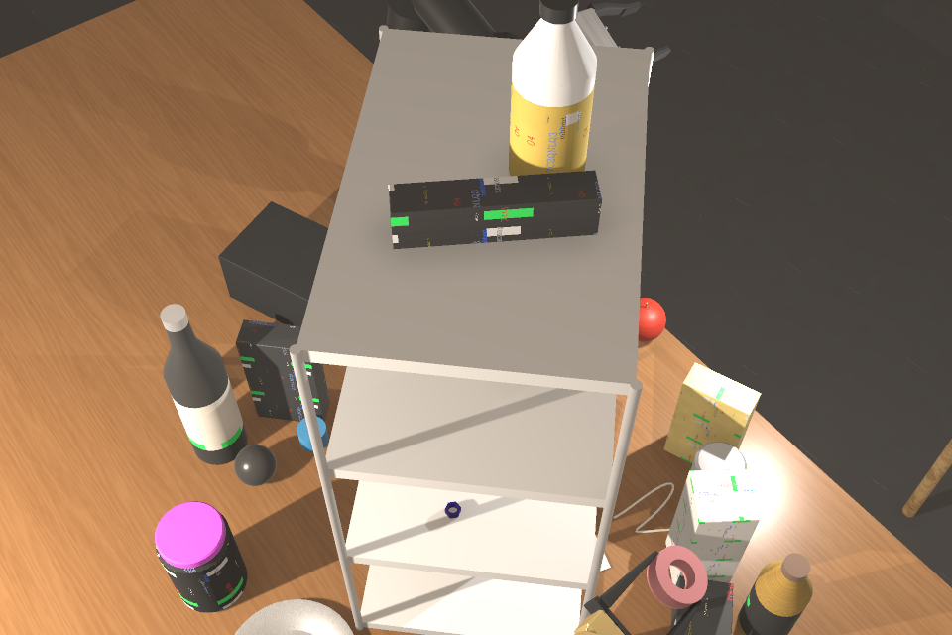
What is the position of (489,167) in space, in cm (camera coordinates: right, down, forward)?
(1.2, -13.9, 98.9)

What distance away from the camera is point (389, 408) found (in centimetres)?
106.4

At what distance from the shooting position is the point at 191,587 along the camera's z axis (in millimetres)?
1294

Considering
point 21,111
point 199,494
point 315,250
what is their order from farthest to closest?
1. point 21,111
2. point 315,250
3. point 199,494

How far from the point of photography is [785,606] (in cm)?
123.3

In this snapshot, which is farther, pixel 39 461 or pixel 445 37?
pixel 39 461

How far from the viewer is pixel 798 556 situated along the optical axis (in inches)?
47.86

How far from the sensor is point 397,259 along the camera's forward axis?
3.026ft

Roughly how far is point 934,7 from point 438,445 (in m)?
3.037

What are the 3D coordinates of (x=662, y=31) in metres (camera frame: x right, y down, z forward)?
(0.587, -0.898, 3.351)

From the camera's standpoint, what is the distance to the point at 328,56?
2.017 m

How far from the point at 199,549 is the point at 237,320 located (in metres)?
0.472

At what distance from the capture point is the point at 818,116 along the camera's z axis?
3.119 metres

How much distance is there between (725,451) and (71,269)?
1.052 metres

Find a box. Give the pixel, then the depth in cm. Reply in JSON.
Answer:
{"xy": [494, 209], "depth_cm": 90.0}

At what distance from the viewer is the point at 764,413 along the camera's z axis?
251.0 centimetres

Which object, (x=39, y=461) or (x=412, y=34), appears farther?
(x=39, y=461)

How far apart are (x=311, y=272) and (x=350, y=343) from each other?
0.723 metres

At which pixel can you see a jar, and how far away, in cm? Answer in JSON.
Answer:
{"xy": [200, 557], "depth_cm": 125.1}
